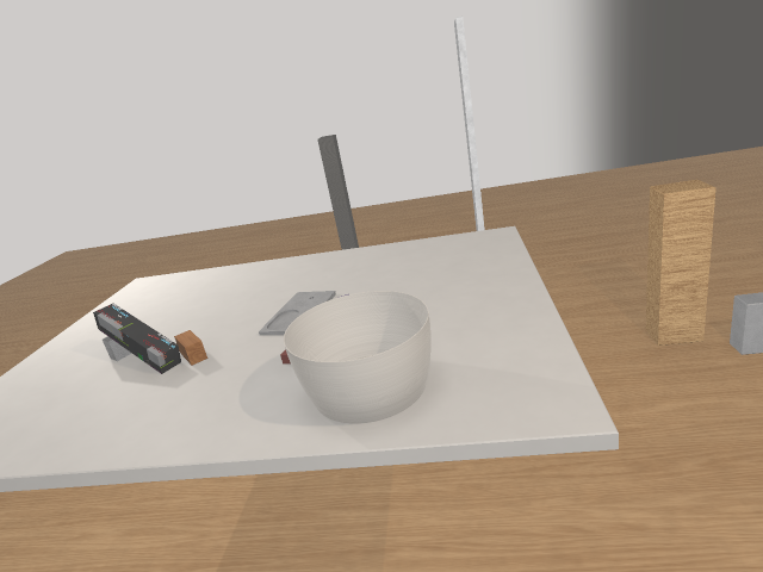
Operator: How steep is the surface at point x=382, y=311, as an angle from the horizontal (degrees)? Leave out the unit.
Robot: 84
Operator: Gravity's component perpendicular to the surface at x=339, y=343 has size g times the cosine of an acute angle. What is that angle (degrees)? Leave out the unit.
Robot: 77
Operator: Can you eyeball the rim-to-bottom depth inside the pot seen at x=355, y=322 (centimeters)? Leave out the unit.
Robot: 11.9
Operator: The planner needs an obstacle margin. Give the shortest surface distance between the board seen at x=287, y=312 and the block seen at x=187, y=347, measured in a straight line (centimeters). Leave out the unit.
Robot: 11.6
